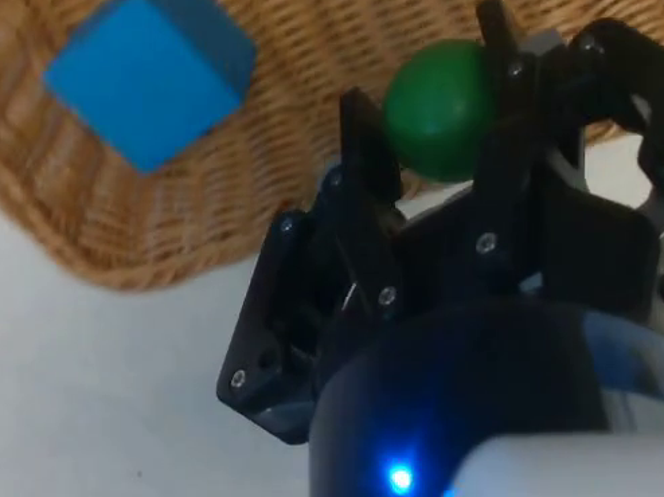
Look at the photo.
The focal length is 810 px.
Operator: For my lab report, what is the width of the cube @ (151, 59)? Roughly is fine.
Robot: 3 inches
